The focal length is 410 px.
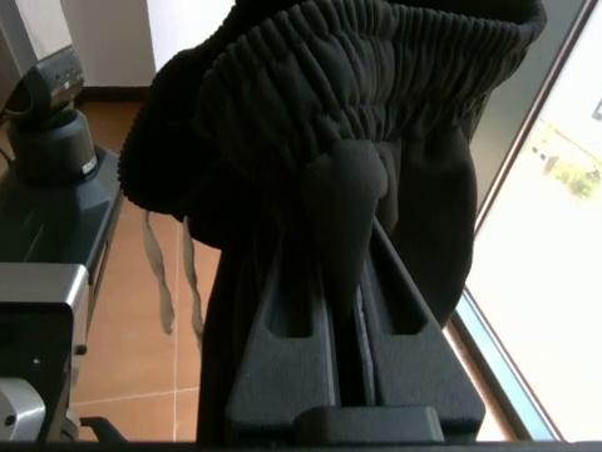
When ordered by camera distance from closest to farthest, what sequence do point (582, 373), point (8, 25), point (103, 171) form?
1. point (8, 25)
2. point (103, 171)
3. point (582, 373)

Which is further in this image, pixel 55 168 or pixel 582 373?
pixel 582 373

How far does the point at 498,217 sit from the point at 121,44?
2081 millimetres

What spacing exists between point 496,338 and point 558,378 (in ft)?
0.658

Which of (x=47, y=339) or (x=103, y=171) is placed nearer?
(x=47, y=339)

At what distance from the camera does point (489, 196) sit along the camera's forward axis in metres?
1.334

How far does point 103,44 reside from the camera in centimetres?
216.7

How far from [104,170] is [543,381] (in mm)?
1308

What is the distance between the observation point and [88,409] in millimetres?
1084

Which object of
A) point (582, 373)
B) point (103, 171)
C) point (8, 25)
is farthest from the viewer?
point (582, 373)

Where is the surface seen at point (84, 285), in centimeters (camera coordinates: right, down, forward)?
(-21.8, 6.0, 40.3)

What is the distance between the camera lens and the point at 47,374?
351 mm

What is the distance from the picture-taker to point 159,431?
1059mm

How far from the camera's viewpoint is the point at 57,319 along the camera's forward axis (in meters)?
0.375

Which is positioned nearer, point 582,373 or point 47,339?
point 47,339

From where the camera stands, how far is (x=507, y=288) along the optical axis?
1344 mm

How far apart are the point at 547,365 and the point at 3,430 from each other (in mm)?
1376

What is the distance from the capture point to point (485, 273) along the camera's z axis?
4.700 feet

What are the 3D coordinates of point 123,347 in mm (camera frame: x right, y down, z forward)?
(-544, 372, 1226)

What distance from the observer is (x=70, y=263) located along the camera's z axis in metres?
0.410

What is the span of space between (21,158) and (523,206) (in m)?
1.274

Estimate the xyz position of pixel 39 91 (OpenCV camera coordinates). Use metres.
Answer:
(-0.257, -0.133, 0.391)

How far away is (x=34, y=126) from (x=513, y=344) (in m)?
1.392
